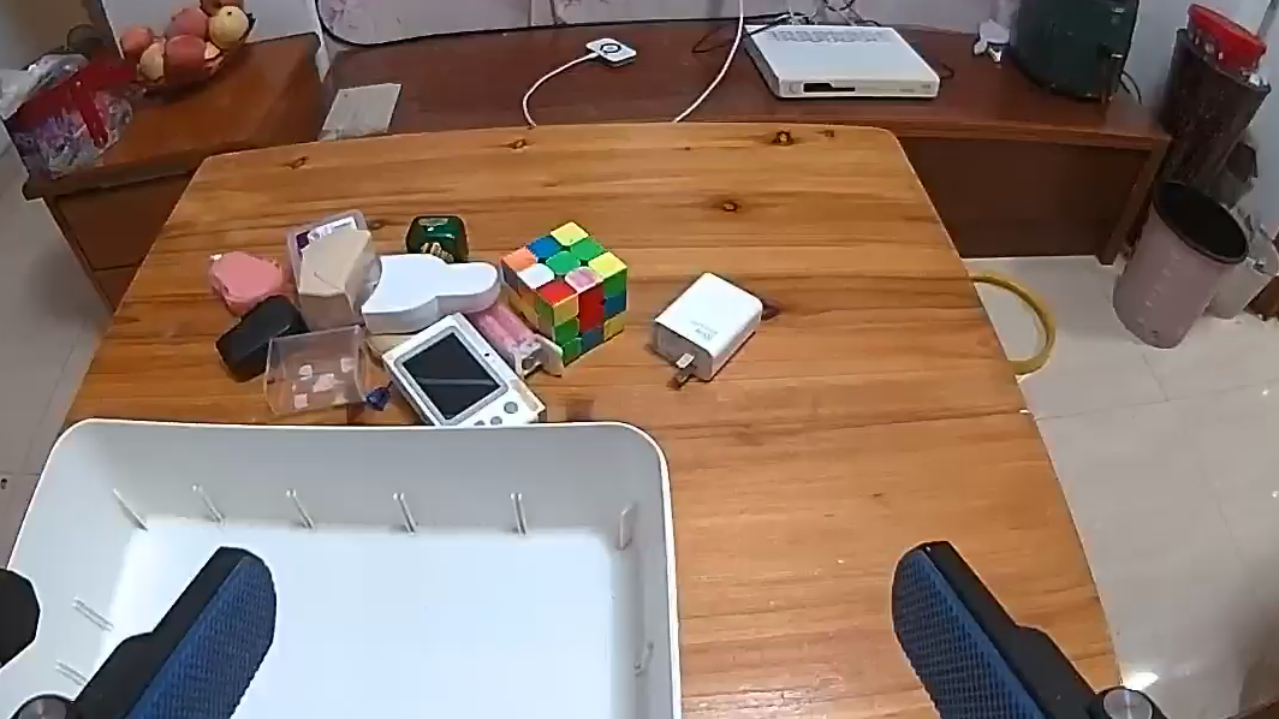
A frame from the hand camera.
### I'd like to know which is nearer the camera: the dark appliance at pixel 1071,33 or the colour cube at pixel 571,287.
the colour cube

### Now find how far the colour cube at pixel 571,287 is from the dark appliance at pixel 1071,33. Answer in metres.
1.324 metres

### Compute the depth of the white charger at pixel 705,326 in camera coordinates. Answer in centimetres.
43.1 centimetres

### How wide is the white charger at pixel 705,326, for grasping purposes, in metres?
0.064 metres

